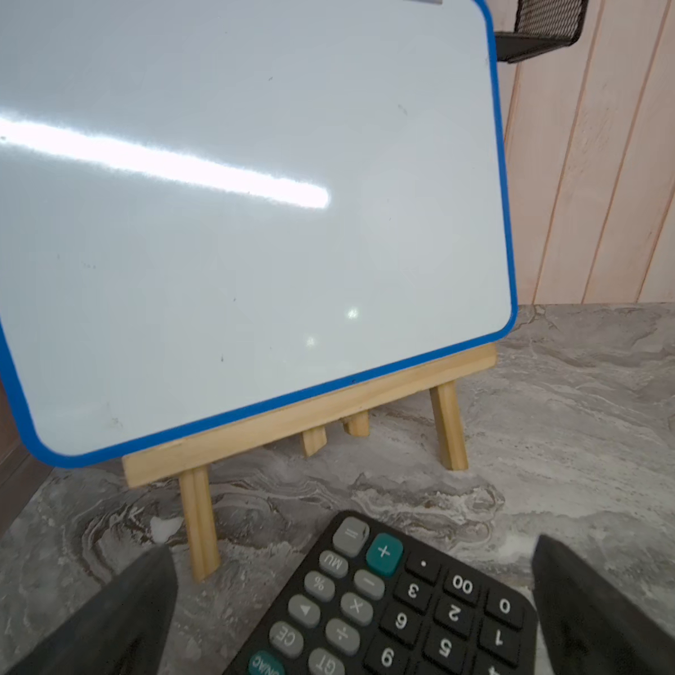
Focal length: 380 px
The approach-axis offset between the TCP and the pale wooden easel at pixel <306, 421> is 10.2 centimetres.
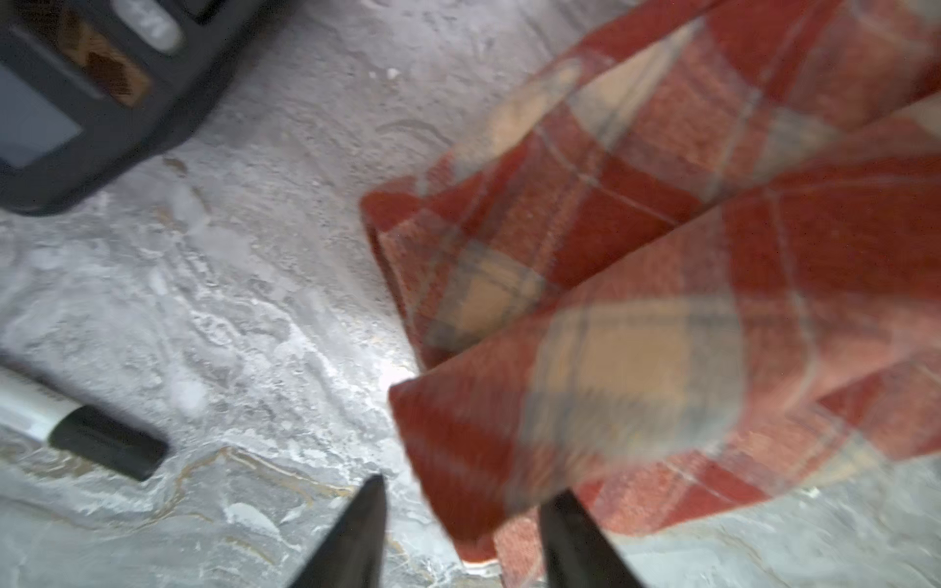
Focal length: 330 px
The approach-axis offset between the TCP and the marker at pixel <96, 438> is 3.5 centimetres.
